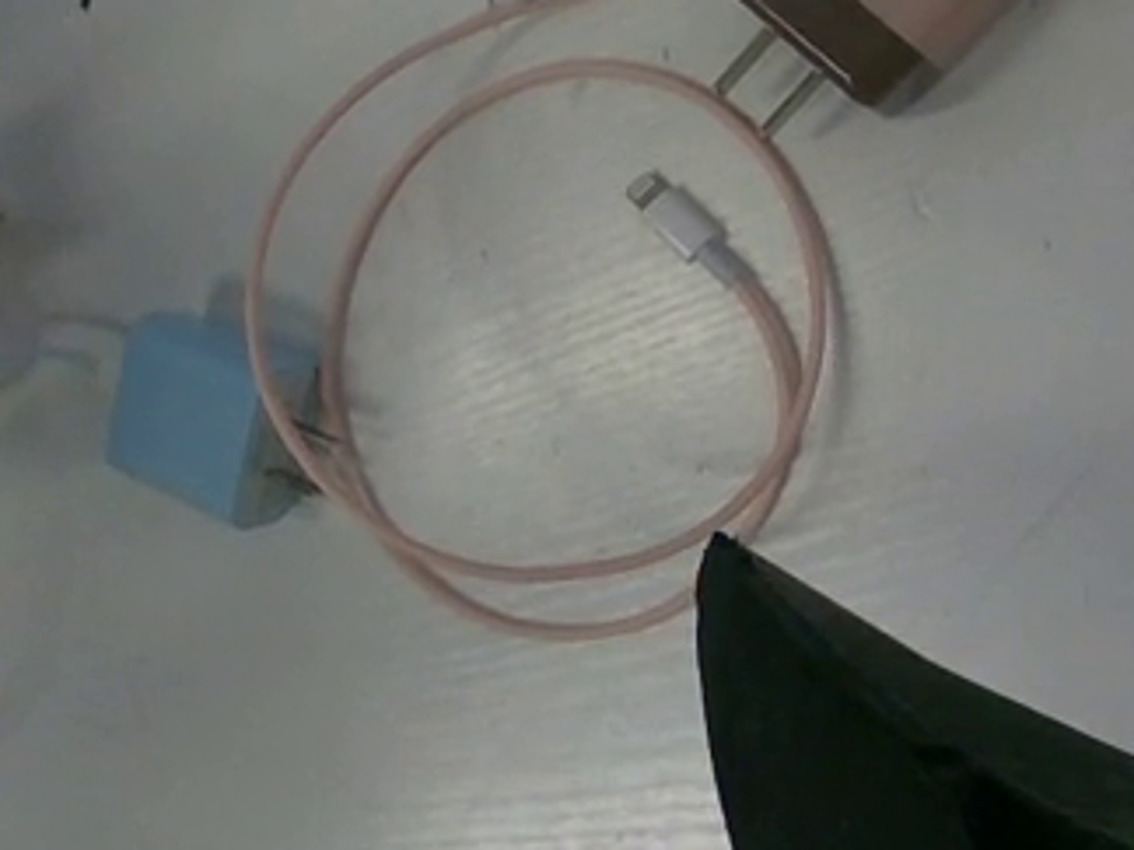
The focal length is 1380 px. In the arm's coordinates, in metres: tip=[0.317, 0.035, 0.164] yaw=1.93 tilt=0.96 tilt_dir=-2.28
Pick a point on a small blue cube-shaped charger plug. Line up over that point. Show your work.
Small blue cube-shaped charger plug: at (194, 435)
Spot straight below the gripper: (789, 445)
Offset right in the picture ≈ -0.132 m
Offset up in the picture ≈ -0.003 m
Picture right, in the arm's axes = (cos(yaw), sin(yaw)) = (cos(1.93), sin(1.93)) = (-0.352, 0.936)
Picture up, in the arm's axes = (-sin(yaw), cos(yaw)) = (-0.936, -0.352)
Move = offset right * picture right + offset up * picture up = -0.132 * (-0.352, 0.936) + (-0.003) * (-0.936, -0.352) = (0.049, -0.122) m
Goal = tip + move = (0.317, 0.035) + (0.049, -0.122) = (0.366, -0.087) m
Length of the move = sqrt(0.049^2 + (-0.122)^2) = 0.131 m
Lined up before the move (within 0.02 m)? 0.131 >= 0.02, so no
